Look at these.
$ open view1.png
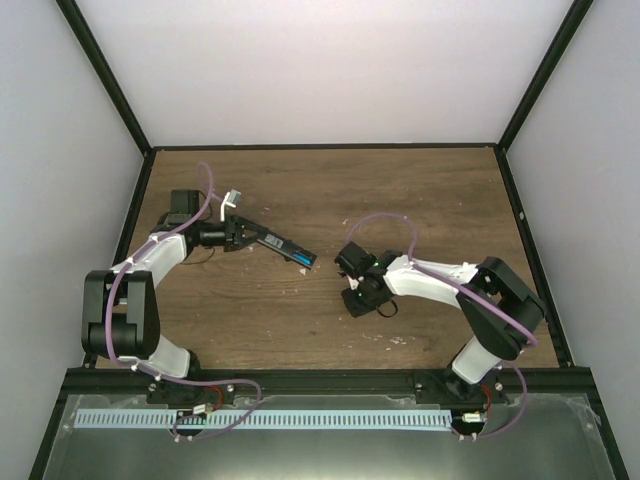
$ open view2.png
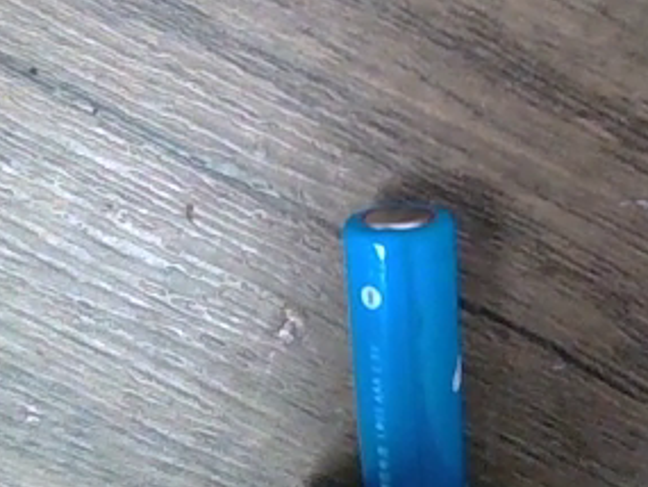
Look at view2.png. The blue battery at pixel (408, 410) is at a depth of 82 mm.
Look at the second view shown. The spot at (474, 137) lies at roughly 83 mm from the camera.
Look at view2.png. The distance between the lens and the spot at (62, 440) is 104 mm.
